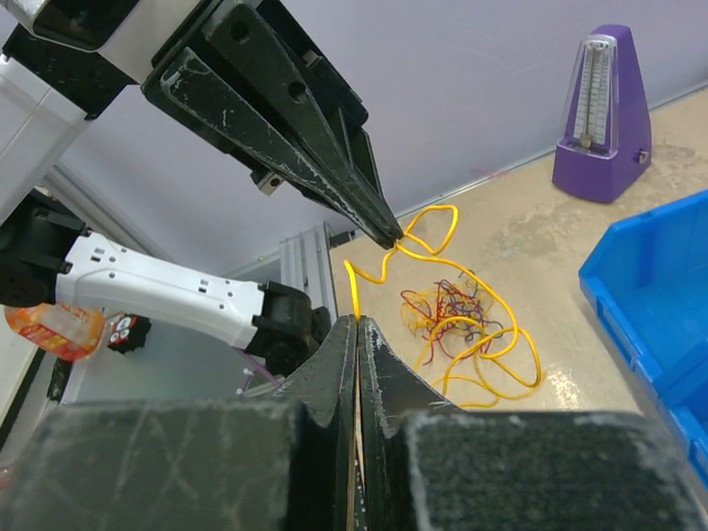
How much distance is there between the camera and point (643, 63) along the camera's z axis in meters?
0.670

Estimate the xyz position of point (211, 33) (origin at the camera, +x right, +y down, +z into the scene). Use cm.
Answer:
(-6.1, -9.6, 17.3)

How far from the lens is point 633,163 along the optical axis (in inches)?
22.32

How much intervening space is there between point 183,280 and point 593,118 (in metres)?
0.521

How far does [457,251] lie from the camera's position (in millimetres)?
634

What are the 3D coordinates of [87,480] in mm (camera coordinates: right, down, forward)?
(-19, 15, 30)

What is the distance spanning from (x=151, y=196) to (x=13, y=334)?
469mm

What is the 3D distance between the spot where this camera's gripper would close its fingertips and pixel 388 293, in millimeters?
488

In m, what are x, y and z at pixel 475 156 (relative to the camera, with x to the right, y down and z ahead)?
(0.191, -0.197, 0.740)

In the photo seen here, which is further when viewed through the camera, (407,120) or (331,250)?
(331,250)

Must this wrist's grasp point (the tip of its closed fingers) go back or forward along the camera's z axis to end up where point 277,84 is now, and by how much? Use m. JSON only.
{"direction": "forward", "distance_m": 0.039}

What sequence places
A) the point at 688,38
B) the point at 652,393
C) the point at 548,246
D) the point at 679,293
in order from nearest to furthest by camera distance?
the point at 652,393
the point at 679,293
the point at 548,246
the point at 688,38

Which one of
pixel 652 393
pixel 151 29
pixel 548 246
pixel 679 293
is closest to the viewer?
pixel 151 29

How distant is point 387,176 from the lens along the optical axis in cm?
74.0

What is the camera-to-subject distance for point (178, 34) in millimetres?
180

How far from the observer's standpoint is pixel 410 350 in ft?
1.841

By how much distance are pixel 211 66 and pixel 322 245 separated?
0.578m

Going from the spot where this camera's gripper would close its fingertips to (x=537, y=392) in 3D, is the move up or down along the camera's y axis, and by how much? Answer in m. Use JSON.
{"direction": "down", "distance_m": 0.111}

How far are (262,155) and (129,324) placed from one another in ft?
2.252

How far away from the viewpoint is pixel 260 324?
46.9 centimetres

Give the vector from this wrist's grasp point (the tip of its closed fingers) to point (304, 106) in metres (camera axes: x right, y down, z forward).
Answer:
(-0.024, -0.092, 0.044)

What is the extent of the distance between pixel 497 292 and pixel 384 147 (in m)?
0.300

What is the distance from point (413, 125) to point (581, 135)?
0.245 m

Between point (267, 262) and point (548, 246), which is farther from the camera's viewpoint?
point (267, 262)

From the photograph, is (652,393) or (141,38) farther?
(652,393)

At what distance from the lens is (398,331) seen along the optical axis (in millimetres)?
588

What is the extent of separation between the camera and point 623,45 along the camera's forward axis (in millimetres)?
477
